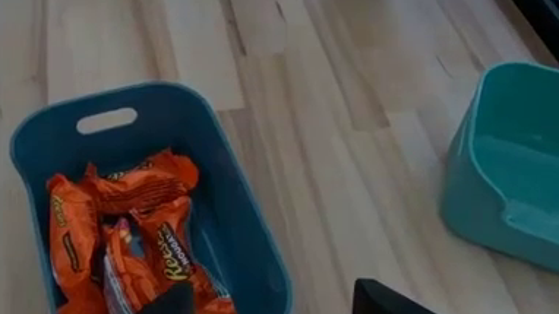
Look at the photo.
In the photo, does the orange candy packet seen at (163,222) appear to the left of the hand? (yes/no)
yes
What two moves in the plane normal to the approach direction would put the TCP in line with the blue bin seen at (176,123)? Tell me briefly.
Roughly 3.5cm left and 1.1cm up.
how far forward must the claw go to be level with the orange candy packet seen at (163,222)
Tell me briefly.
About 14.2cm.
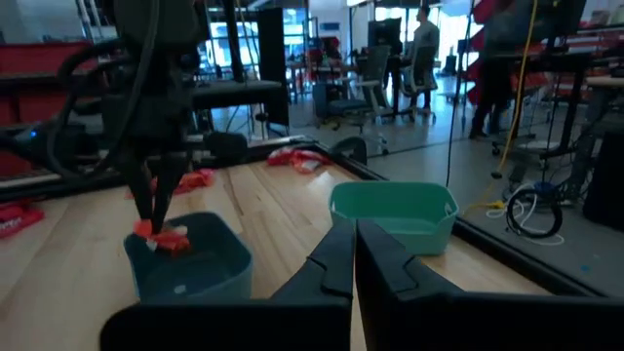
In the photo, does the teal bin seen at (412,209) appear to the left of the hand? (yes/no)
no
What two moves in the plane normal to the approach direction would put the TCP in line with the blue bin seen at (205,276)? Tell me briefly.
Roughly 13.8cm left and 18.0cm down.
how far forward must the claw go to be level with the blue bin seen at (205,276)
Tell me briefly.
About 20.7cm.
